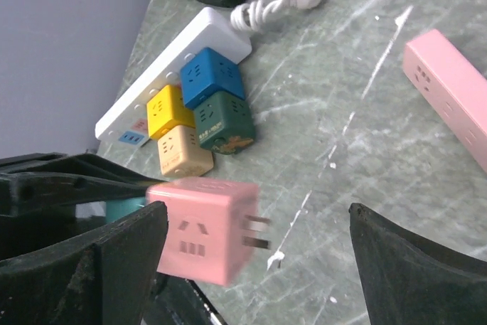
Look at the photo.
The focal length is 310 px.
Q1. After exchanging the positions of the beige cube located at (185, 160) and the pink cube-shaped socket block located at (212, 241), would the camera see the pink cube-shaped socket block located at (212, 241) as the nearer of the two?
A1. No

Q2. Cropping away the lower part of the picture bit by bit, which of the yellow cube located at (168, 114) or the pink cube-shaped socket block located at (212, 241) is the last to remain?
A2. The yellow cube

Q3. Turn the image a quarter turn anticlockwise: which of the pink cube-shaped socket block located at (212, 241) or the yellow cube located at (168, 114) is then nearer the right-hand edge?
A3. The pink cube-shaped socket block

Q4. Suppose the picture is shown in a mirror. Does the yellow cube located at (168, 114) then appear on the right?
A4. Yes

